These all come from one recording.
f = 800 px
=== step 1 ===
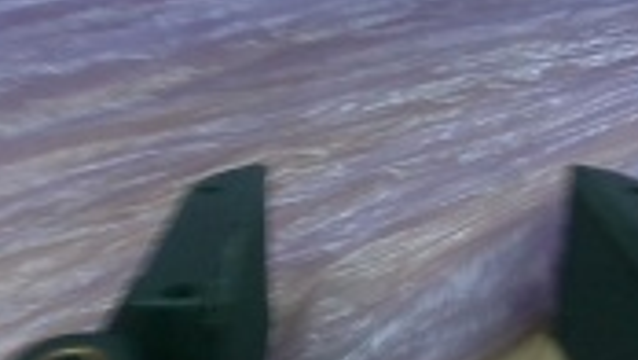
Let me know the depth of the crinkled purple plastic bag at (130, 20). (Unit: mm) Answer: 125 millimetres
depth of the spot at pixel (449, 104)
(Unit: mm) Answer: 110 millimetres
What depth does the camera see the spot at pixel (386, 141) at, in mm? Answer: 107 millimetres
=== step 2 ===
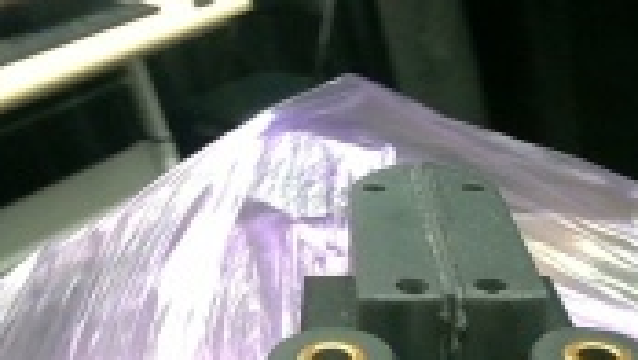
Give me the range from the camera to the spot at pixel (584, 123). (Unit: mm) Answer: 1443 millimetres
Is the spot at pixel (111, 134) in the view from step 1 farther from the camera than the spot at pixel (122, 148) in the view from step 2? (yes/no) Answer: no
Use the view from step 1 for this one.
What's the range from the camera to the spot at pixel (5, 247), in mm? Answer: 102 millimetres
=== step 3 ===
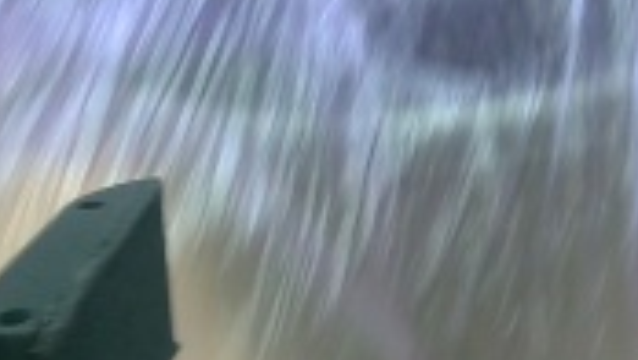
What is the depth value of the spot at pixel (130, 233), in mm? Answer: 96 millimetres
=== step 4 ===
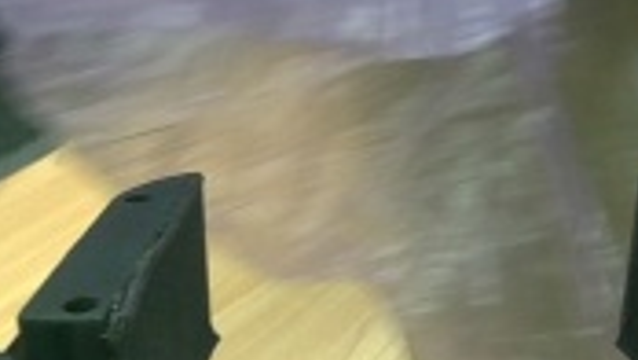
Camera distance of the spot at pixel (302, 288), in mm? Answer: 356 millimetres
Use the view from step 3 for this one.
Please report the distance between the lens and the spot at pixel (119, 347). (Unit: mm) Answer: 90 millimetres
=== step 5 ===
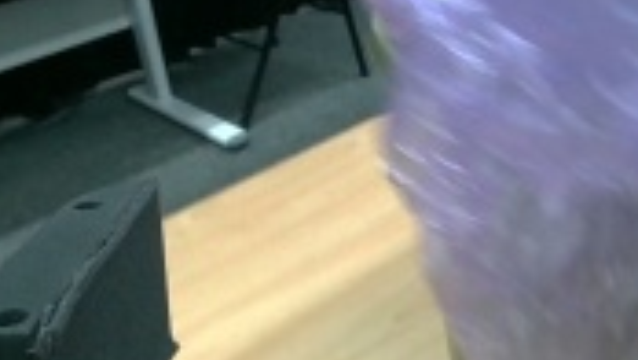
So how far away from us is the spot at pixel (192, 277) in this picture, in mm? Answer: 468 millimetres
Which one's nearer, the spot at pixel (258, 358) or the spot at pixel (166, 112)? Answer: the spot at pixel (258, 358)
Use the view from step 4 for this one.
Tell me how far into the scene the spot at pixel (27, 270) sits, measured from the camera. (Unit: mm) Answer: 397 millimetres
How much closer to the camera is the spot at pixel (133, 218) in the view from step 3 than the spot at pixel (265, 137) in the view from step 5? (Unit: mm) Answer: 1923 millimetres
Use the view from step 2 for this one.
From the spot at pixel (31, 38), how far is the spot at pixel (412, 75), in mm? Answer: 881 millimetres
